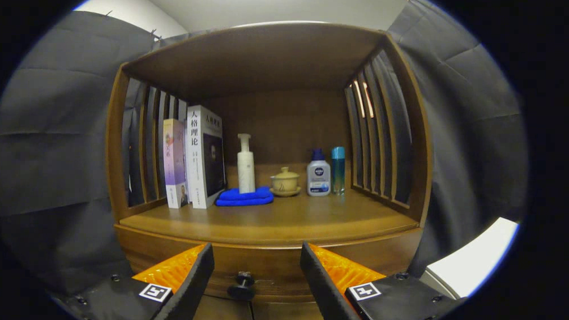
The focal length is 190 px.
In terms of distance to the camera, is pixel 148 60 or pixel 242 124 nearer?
pixel 148 60

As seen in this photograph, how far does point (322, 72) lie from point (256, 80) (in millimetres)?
179

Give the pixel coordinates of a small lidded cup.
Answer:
[285,182]

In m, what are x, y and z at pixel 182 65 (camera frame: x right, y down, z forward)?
(-0.213, -0.246, 0.310)

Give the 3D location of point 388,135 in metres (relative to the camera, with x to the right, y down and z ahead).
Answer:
(0.205, -0.057, 0.320)

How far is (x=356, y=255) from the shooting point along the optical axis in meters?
0.203

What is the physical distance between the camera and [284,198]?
1.495 ft

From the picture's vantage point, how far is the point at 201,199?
0.367 metres

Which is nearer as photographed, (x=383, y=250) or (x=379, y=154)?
(x=383, y=250)

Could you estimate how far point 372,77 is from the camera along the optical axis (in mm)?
337

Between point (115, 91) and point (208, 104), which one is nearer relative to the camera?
point (115, 91)

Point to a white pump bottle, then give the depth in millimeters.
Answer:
(246,164), 463 millimeters

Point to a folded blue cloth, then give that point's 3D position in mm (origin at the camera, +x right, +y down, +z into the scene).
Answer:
[244, 196], at (-88, 95, 402)

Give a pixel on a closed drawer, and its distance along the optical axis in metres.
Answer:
(267,270), 0.203 metres

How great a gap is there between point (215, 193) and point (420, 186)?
0.435 metres

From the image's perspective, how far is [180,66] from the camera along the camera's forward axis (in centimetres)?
31.3

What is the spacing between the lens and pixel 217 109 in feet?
1.875

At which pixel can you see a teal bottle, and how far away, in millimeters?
(338, 170), 472 millimeters

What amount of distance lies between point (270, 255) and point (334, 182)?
32.2cm

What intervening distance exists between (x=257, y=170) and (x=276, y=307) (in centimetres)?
43.9

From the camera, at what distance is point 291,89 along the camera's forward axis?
0.550 m

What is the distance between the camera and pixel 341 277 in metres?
0.085
